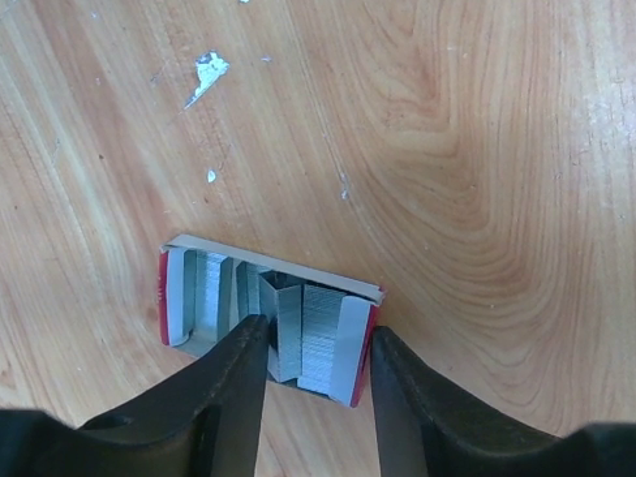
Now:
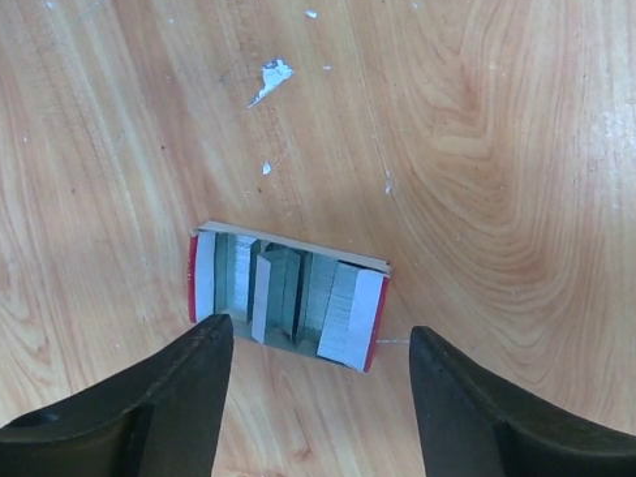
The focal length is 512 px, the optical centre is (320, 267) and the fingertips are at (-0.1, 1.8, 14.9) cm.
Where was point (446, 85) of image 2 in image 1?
[400, 72]
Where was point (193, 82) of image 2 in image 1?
[125, 83]
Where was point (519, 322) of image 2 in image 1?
[501, 339]
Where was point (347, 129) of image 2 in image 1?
[293, 128]
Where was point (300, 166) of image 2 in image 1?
[246, 171]
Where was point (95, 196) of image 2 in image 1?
[38, 211]
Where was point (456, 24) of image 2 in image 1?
out of view
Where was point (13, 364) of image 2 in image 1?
out of view
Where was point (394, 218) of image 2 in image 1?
[353, 226]
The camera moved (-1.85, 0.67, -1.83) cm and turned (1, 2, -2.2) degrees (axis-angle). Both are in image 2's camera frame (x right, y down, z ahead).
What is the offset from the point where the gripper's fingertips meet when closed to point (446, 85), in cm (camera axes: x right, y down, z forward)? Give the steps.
Match in image 1: (400, 72)
Lens distortion: small
Corrected for the turn = (400, 72) rotated by (-1, -2, 2.2) degrees = (388, 86)
Disparity in x = 388 - 446 = -58 px
Pixels from centre = 388 - 320 = 68 px
Depth = (focal length × move right - pixels from centre × move ahead) / disparity = (512 × (-1.85) - 68 × (-1.83)) / (-58) = (-947.2 - (-124.44)) / (-58) = -822.76 / (-58) = 14.2 cm
Right of the camera = (x - centre x) × depth / focal length = (446 - 320) × 14.2 / 512 = 3.5 cm
Down from the camera = (y - centre y) × depth / focal length = (85 - 267) × 14.2 / 512 = -5.0 cm
Offset = (right, down, depth) - fingertips = (3.5, -5.0, 14.2) - (-0.1, 1.8, 14.9) = (3.6, -6.8, -0.7) cm
Between the fingers? no
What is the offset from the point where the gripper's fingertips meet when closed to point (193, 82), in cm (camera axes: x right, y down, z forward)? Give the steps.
Match in image 1: (125, 83)
Lens distortion: small
Corrected for the turn = (125, 83) rotated by (-1, -2, 2.2) degrees = (113, 83)
Disparity in x = 113 - 193 = -80 px
Pixels from centre = 113 - 320 = -207 px
Depth = (focal length × move right - pixels from centre × move ahead) / disparity = (512 × (-1.85) - (-207) × (-1.83)) / (-80) = (-947.2 - 378.81) / (-80) = -1326.01 / (-80) = 16.6 cm
Right of the camera = (x - centre x) × depth / focal length = (193 - 320) × 16.6 / 512 = -4.1 cm
Down from the camera = (y - centre y) × depth / focal length = (82 - 267) × 16.6 / 512 = -6.0 cm
Offset = (right, down, depth) - fingertips = (-4.1, -6.0, 16.6) - (-0.1, 1.8, 14.9) = (-4.0, -7.8, 1.7) cm
Between the fingers? no
